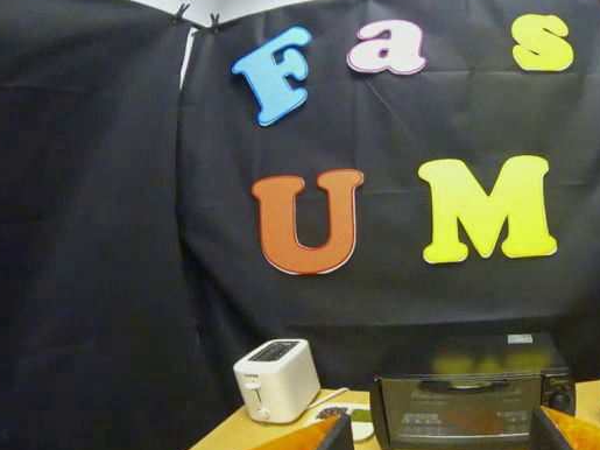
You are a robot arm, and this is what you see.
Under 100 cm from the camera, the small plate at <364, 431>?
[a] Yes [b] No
a
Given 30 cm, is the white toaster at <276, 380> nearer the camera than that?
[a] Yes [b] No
b
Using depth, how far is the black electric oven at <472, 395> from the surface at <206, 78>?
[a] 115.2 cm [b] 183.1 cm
a
